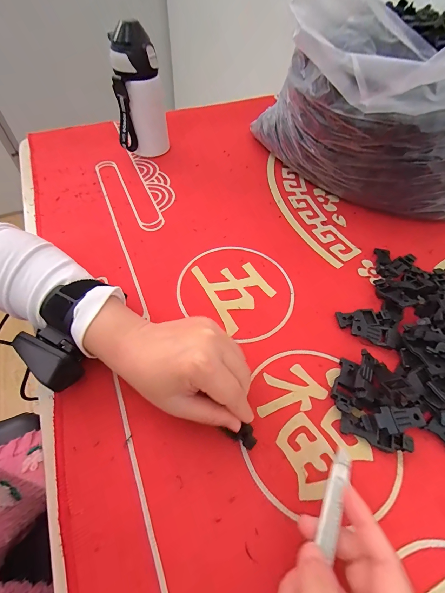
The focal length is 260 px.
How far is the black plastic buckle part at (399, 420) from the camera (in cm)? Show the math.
Endpoints: (375, 420), (425, 420)
Physical size: about 4.4 cm
Size in the image = 425 - 375 = 50 px
Depth = focal length * physical size / size in the image = 260 * 4.4 / 50 = 22.9 cm
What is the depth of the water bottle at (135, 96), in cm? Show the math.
Endpoints: (129, 20), (146, 157)
Physical size: about 23.6 cm
Size in the image = sqrt((146 - 129)^2 + (157 - 20)^2) = 138 px
Depth = focal length * physical size / size in the image = 260 * 23.6 / 138 = 44.5 cm
